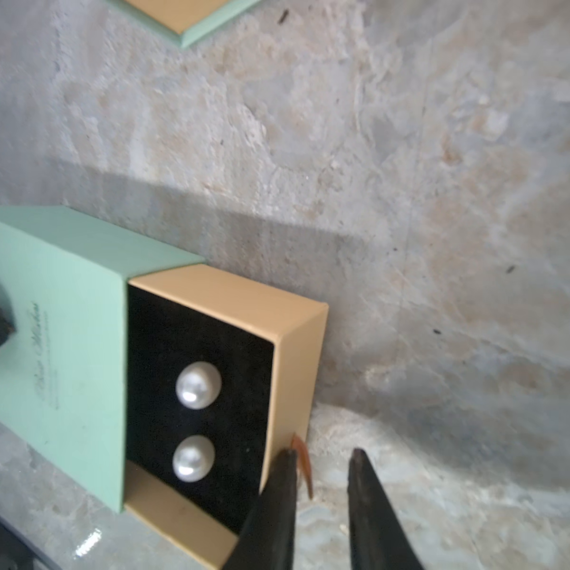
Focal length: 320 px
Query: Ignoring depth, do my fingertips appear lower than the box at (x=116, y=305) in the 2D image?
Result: yes
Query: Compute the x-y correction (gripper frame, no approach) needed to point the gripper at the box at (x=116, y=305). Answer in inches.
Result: left 2.6 / up 1.5
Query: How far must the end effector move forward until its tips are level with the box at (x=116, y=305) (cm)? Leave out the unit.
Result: 2.3
